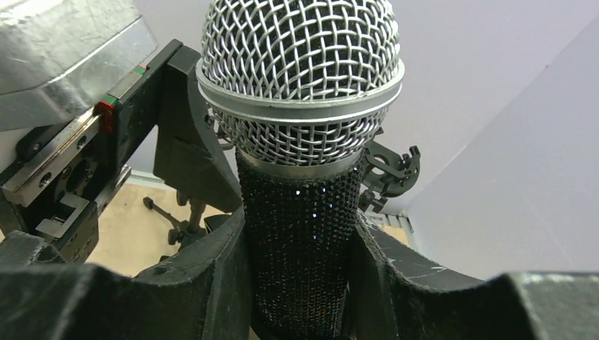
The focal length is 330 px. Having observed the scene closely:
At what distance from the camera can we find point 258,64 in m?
0.067

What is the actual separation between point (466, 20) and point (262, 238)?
19.40 inches

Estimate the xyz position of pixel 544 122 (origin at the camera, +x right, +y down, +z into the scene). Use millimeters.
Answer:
(386, -74, 502)

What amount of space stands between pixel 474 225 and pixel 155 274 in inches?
24.61

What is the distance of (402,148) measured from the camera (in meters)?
0.633

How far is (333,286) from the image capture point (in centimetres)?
11.2

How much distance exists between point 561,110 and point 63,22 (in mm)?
611

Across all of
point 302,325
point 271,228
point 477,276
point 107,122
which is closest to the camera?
point 271,228

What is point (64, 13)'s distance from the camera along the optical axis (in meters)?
0.077

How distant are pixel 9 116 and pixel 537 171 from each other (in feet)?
1.998

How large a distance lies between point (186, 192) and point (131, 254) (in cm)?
29.6

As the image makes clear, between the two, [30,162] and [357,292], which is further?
[30,162]

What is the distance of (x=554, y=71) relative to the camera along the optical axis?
0.505m

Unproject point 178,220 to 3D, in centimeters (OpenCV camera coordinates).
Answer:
(-19.3, 8.0, 52.2)

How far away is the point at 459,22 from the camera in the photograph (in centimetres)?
45.9

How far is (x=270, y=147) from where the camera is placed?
7.7 cm

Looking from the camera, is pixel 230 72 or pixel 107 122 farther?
pixel 107 122

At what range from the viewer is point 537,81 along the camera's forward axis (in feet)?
1.733

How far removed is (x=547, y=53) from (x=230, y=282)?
621mm

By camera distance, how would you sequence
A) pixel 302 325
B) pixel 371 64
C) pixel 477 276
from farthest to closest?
pixel 477 276 → pixel 302 325 → pixel 371 64

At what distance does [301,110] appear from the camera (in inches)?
2.66

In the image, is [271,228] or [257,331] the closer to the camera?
[271,228]

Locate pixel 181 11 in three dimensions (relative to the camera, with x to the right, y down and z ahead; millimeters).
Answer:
(-152, -203, 418)
